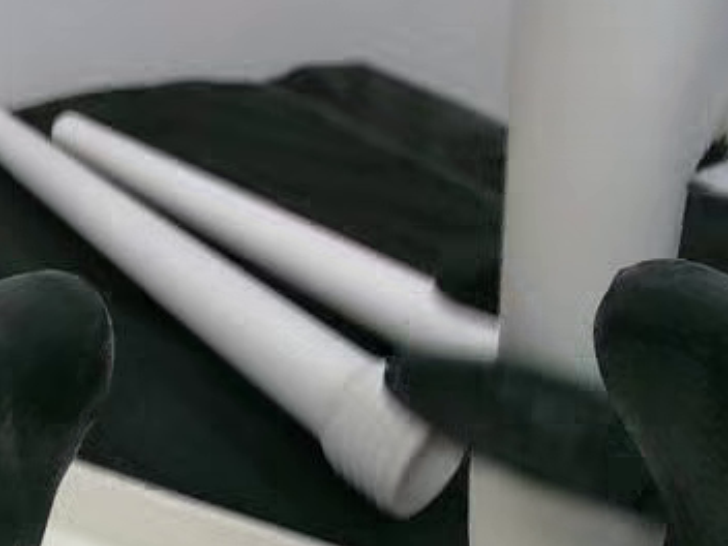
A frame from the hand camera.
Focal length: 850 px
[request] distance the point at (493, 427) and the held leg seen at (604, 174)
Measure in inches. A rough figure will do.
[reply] ~2 in
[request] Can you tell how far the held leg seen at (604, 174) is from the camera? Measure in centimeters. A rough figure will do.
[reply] ~15 cm
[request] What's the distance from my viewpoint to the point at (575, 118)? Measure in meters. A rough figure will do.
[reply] ~0.15 m
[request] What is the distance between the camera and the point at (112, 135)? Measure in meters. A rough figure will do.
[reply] ~0.57 m
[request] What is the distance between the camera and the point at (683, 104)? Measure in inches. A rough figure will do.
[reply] ~6 in
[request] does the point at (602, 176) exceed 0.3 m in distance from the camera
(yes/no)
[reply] No
